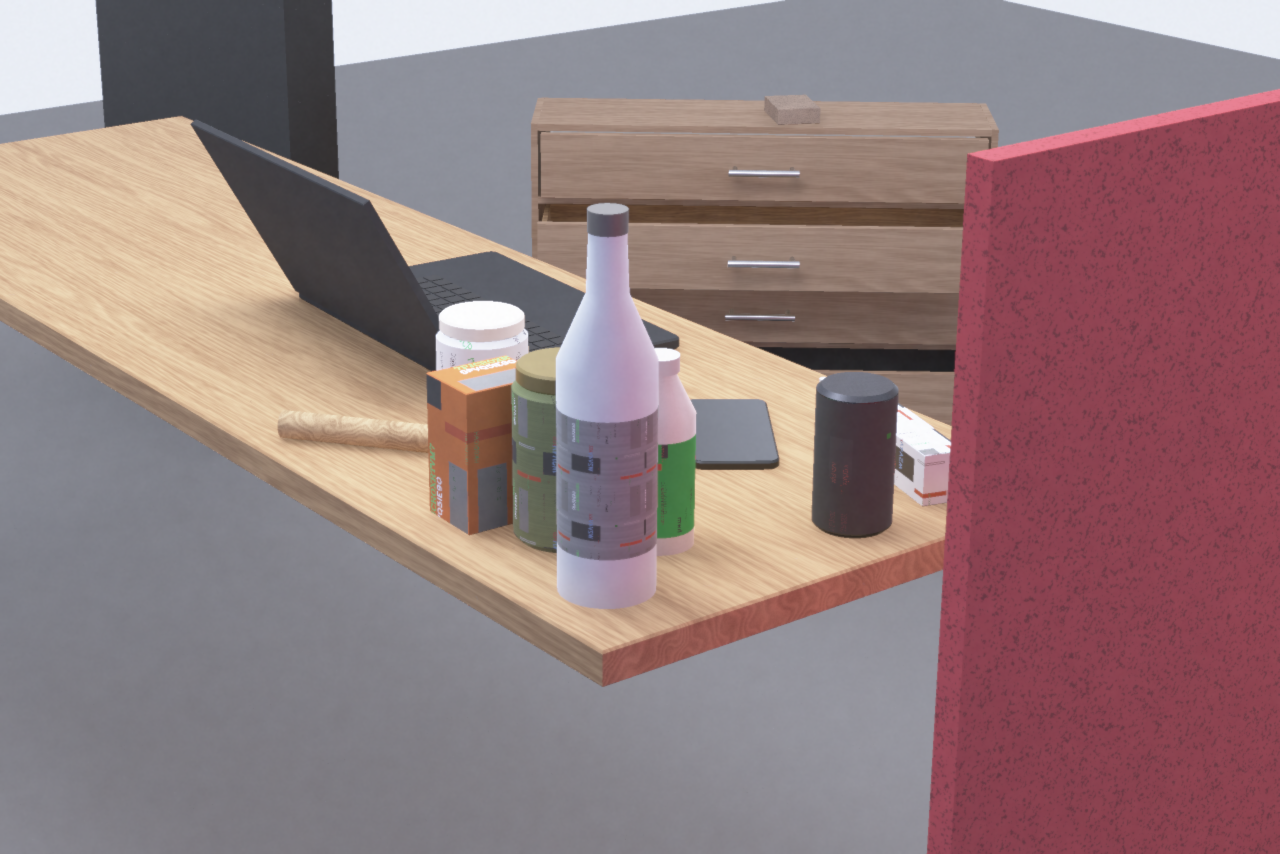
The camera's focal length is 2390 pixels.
Tell me which is bigger: the bottle seen at (x=607, y=433) or the can seen at (x=854, y=454).
bottle
Does the can seen at (x=854, y=454) measure wider than 0.04m across? Reply YES or NO.
YES
Before the grasp: does the bottle seen at (x=607, y=433) fit within a 0.1m grip aperture? Reply YES or NO.
YES
Let me know the depth of the bottle seen at (x=607, y=433). Report lengths in meters. Round it. Just the number.
1.7
